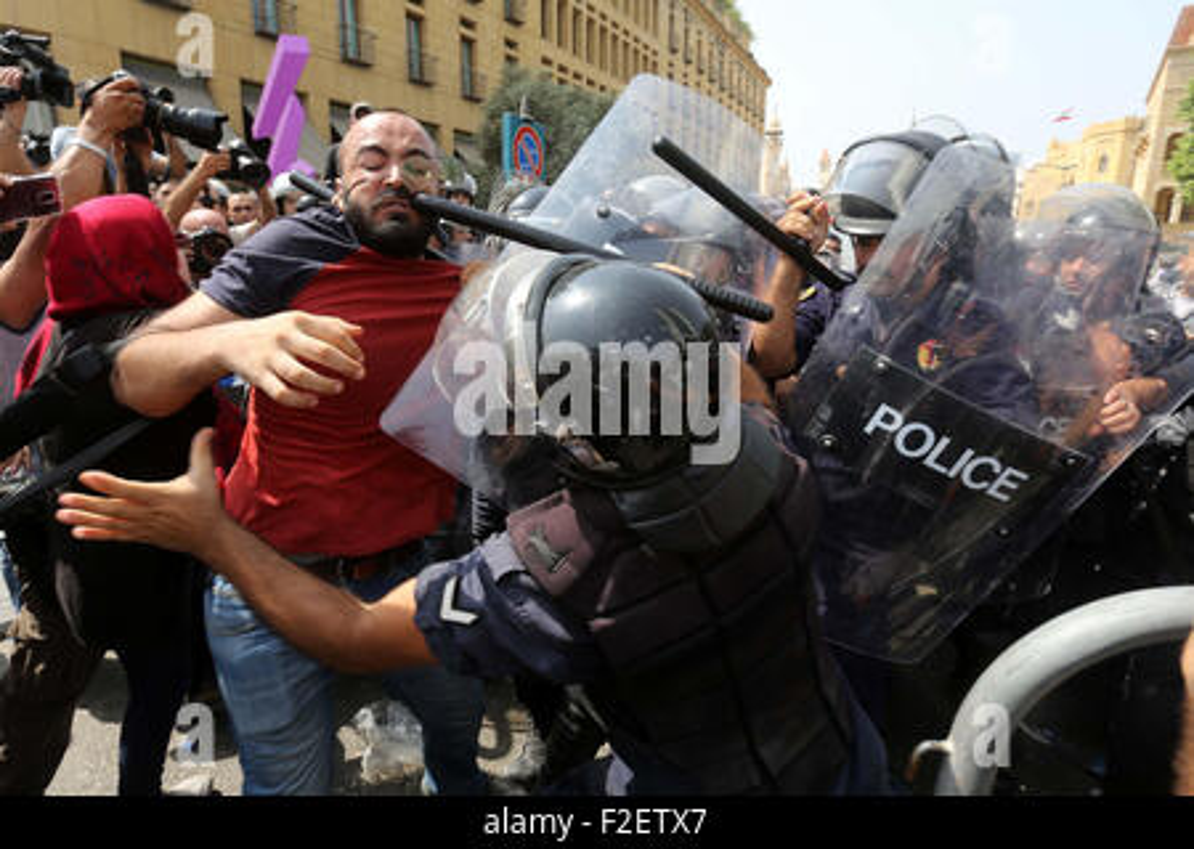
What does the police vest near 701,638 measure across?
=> 0.479 meters
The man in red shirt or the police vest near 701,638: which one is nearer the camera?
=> the police vest
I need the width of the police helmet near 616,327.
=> 0.260 meters
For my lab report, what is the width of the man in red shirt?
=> 0.556 meters
